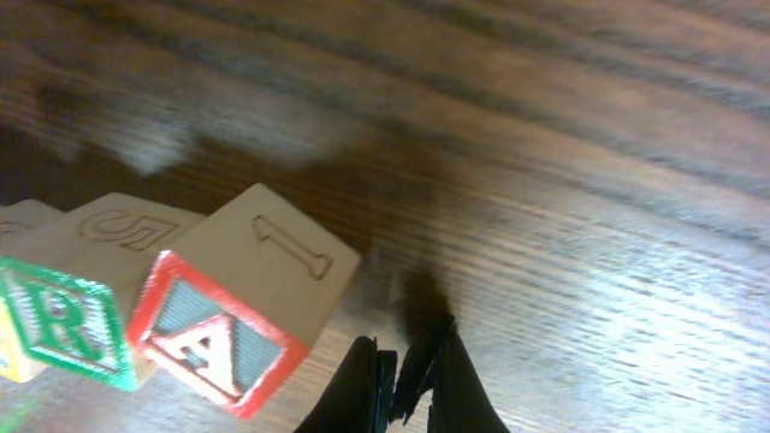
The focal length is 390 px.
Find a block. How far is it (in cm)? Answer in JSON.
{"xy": [249, 278], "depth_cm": 7.1}
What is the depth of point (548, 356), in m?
0.092
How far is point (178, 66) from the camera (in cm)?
8.3
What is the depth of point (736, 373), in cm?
8.2
